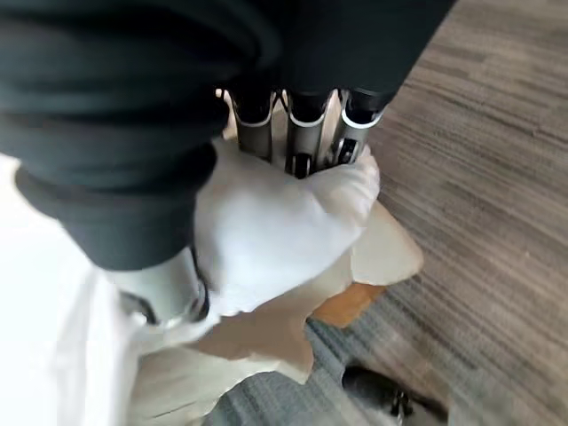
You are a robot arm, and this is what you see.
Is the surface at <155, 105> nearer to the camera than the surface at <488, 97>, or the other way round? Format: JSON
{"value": "surface at <155, 105>"}

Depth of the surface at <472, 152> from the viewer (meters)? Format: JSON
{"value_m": 0.611}

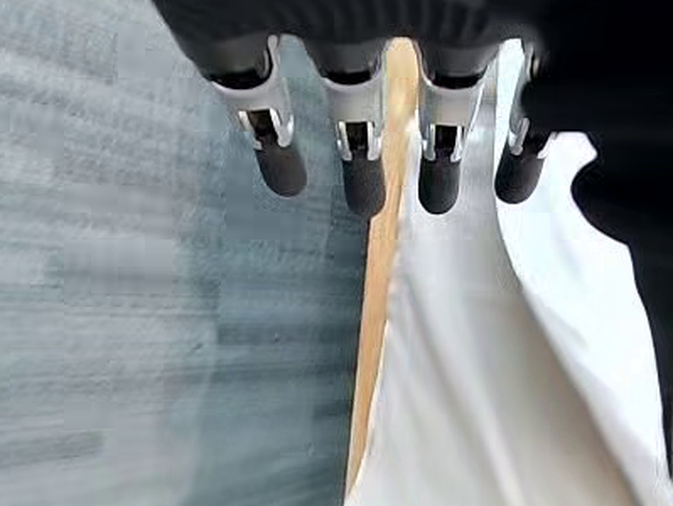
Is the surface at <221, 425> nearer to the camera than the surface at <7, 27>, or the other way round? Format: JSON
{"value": "surface at <7, 27>"}

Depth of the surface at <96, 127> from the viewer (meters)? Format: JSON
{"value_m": 0.554}

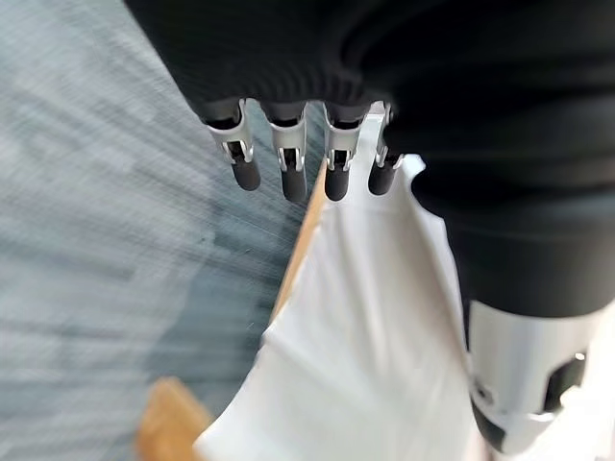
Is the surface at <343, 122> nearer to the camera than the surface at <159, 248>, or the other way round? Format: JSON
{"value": "surface at <343, 122>"}

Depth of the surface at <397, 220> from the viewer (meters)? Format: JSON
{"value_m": 0.377}

